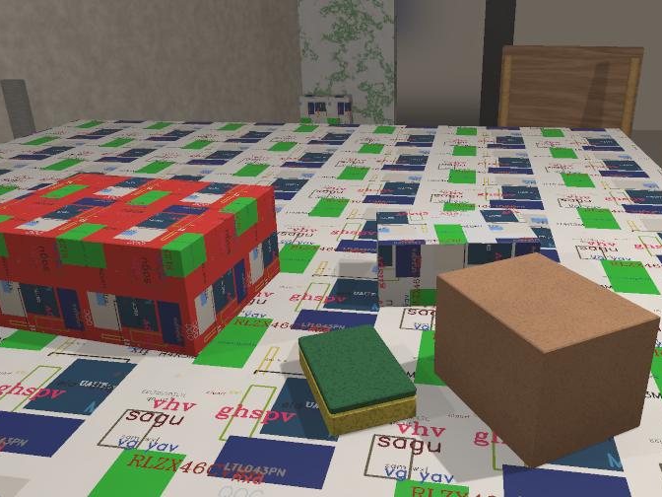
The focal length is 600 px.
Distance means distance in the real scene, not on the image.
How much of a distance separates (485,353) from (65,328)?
14.21 inches

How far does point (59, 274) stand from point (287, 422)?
0.238 m

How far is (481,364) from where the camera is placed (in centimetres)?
39.2

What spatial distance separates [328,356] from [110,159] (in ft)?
2.776

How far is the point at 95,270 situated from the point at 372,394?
25.2 centimetres

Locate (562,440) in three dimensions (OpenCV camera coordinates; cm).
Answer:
(14.3, 11.8, 36.2)

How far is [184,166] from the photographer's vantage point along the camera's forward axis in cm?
107.8

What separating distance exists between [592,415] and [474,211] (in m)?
0.283

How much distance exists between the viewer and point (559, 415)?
35.2 cm

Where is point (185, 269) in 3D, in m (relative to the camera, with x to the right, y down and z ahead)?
(-0.112, 0.016, 0.471)

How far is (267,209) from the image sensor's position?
601 mm

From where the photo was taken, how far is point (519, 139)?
1192 millimetres

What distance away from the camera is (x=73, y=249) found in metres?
0.496

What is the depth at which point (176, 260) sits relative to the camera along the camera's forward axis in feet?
1.529

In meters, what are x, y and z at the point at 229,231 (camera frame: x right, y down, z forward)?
(-0.088, -0.015, 0.530)

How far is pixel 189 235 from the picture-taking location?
1.606 feet

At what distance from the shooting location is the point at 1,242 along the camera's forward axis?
519mm
